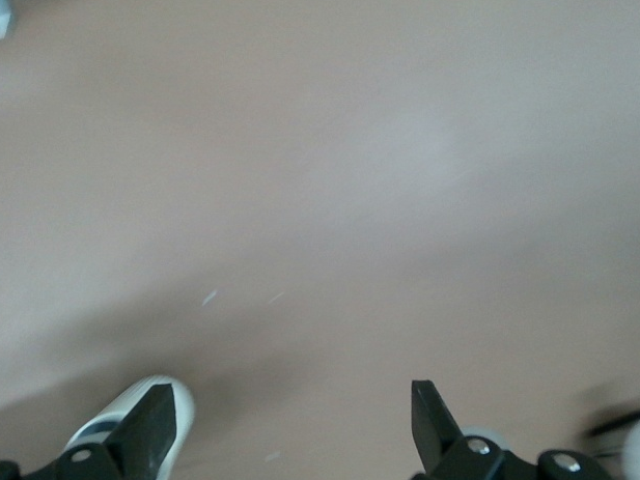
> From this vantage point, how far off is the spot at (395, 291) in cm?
It's 43.4cm away.
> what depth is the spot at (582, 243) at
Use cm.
Somewhere near 44.6cm.
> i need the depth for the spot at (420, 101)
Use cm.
I'd estimate 43.1cm.
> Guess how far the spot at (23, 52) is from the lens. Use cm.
Its depth is about 40.0cm.
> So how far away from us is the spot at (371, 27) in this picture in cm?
Roughly 42.6cm.
